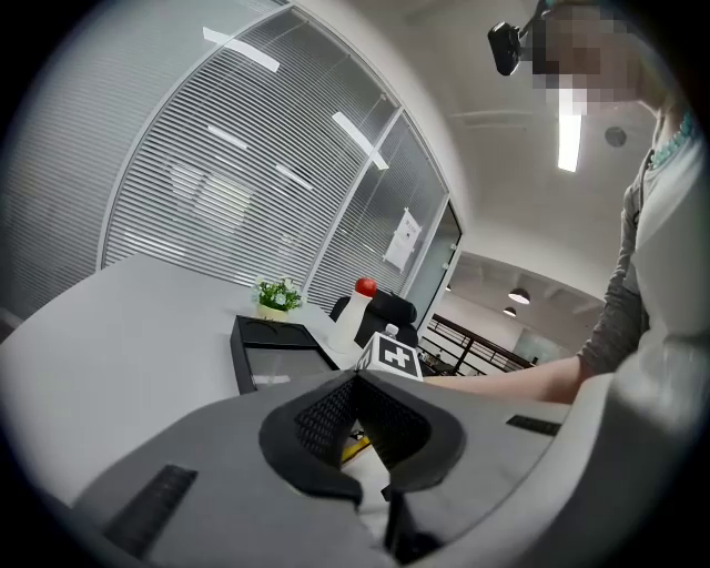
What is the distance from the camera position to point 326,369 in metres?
0.364

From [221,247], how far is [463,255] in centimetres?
306.9

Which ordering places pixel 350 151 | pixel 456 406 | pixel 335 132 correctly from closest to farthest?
pixel 456 406, pixel 335 132, pixel 350 151

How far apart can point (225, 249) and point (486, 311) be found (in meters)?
5.724

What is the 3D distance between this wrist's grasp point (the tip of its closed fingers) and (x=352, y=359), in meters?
0.532

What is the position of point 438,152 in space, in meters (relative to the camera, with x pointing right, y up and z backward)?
(0.822, 1.332, -1.325)

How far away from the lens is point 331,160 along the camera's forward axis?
32.65 inches

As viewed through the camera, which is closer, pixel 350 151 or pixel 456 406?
pixel 456 406

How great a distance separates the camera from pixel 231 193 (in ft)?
1.998

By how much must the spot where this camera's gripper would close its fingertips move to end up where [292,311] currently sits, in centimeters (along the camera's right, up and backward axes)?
(-32.2, -7.6, -66.8)

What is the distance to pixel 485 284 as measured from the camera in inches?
145.81

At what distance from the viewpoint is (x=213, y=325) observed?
380 mm

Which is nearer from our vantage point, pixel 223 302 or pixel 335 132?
pixel 223 302

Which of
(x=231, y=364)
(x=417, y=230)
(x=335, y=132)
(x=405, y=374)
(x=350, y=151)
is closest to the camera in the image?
(x=405, y=374)

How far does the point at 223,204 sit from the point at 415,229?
146.7 cm

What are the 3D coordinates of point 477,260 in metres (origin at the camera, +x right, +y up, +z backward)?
(1.991, 0.406, -2.404)

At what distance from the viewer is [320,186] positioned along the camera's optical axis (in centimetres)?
85.6

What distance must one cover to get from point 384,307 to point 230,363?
81.0 centimetres

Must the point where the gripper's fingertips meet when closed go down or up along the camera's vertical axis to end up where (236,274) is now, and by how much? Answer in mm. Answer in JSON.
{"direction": "up", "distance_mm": 105}

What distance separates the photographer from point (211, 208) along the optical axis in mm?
576

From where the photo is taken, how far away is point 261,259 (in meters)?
0.804

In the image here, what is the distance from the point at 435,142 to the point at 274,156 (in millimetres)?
1521

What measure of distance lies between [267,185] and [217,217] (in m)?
0.284

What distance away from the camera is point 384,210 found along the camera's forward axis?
1.203 metres

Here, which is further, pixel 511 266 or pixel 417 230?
pixel 511 266

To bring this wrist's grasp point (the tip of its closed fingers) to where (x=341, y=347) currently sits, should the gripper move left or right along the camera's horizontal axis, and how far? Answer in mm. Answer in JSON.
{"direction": "left", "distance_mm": 68}

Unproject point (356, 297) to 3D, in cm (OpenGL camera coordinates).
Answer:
(-0.1, -4.8, -60.4)
